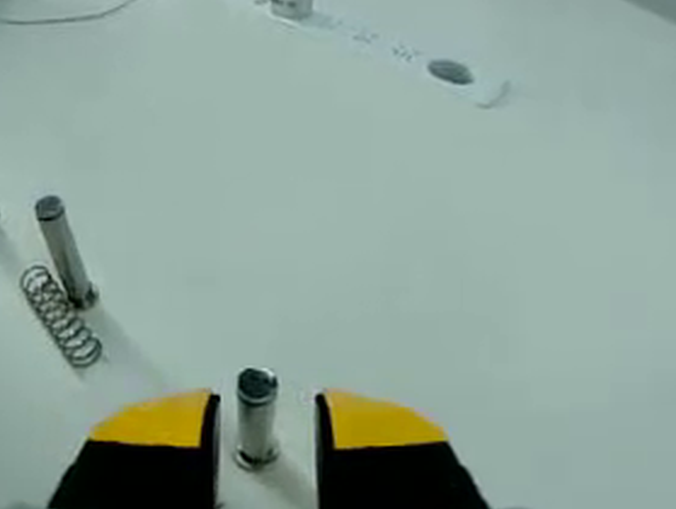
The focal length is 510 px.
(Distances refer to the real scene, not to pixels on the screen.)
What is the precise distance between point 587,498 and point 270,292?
0.168m

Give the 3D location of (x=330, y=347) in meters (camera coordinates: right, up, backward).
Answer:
(-0.002, -0.040, -0.214)

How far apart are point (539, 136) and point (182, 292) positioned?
0.271m

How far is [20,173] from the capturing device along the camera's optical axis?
257 mm

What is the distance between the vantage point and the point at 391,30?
448 mm

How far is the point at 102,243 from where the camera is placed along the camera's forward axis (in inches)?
9.16

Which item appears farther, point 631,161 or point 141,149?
point 631,161

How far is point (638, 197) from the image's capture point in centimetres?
31.6

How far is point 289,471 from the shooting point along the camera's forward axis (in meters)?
0.175

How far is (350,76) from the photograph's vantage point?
37.7cm

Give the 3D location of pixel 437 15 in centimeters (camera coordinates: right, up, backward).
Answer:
(11.2, 24.8, -49.5)

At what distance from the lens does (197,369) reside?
0.197 meters

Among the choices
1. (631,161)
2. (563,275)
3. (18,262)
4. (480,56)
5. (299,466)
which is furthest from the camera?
(480,56)

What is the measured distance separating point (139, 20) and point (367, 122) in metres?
0.251

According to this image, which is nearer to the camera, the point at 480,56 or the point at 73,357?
the point at 73,357

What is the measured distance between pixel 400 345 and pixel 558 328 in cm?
8.1

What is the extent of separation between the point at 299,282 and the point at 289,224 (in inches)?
1.50

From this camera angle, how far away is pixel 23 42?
367 millimetres

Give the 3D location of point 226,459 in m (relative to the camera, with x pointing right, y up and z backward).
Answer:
(-0.038, -0.077, -0.175)

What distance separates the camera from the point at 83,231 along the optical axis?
0.774ft

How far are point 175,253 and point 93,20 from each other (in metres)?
0.317

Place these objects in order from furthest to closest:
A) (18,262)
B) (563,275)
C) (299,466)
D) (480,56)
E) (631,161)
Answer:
(480,56) → (631,161) → (563,275) → (18,262) → (299,466)

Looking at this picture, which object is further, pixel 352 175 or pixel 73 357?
pixel 352 175
